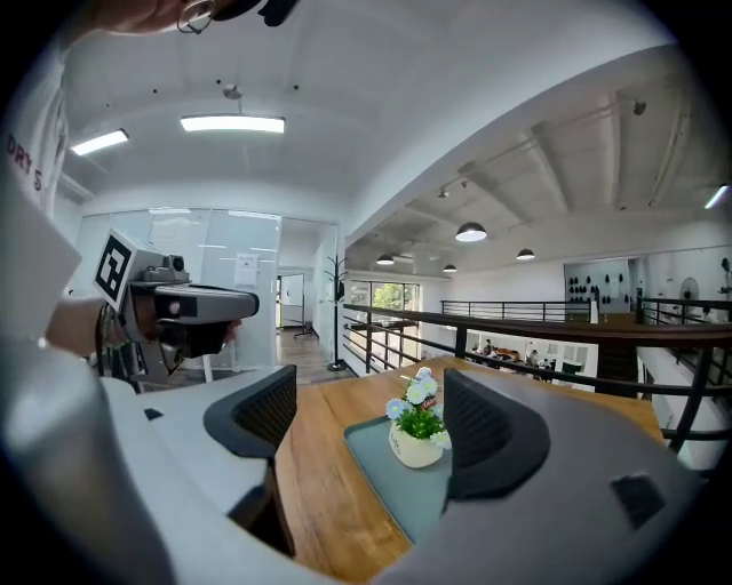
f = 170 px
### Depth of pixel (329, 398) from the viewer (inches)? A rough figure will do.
20 in

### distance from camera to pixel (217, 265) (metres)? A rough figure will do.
1.98 m

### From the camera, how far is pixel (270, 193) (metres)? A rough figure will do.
2.28 m

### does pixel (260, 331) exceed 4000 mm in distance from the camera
no

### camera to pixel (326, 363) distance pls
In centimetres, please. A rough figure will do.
267 cm

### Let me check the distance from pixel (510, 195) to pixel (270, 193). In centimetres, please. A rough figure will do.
524 cm

